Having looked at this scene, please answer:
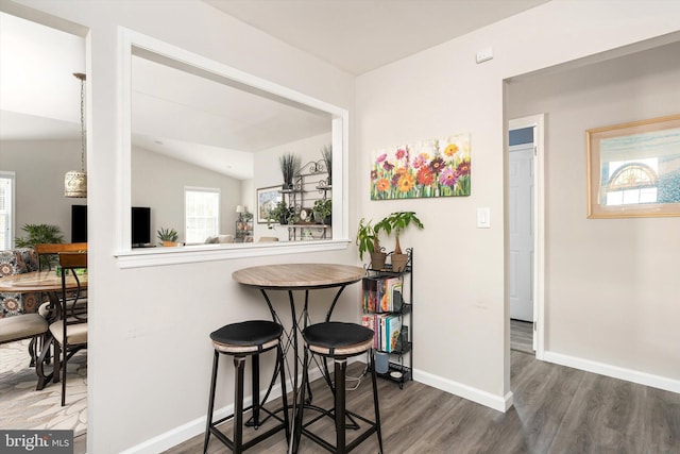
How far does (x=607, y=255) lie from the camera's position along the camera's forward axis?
2633mm

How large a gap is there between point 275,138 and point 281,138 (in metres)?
0.09

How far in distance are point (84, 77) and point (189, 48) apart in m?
2.04

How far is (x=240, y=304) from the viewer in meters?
2.11

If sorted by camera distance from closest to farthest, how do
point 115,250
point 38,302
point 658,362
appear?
point 115,250, point 658,362, point 38,302

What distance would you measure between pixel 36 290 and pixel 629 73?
4653 millimetres

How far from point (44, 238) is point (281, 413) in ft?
20.2

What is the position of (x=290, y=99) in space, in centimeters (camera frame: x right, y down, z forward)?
(-36, -92, 242)

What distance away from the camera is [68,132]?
582 centimetres

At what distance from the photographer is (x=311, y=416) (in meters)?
2.10

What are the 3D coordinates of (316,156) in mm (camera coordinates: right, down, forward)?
(-367, -1076, 5160)

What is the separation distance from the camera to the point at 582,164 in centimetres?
274

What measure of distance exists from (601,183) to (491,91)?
128 cm

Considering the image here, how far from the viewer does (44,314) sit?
305 centimetres

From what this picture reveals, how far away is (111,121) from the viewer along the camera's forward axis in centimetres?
159

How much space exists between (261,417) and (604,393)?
7.65ft

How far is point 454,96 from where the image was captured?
2375mm

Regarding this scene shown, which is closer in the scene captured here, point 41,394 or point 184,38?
point 184,38

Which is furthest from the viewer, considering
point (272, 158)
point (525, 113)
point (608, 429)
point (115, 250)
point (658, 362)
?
point (272, 158)

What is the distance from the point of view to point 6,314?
156 inches

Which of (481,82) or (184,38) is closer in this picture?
(184,38)

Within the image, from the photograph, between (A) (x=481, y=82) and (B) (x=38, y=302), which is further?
(B) (x=38, y=302)

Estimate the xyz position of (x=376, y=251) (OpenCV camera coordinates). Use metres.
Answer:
(0.29, 0.19, 2.64)
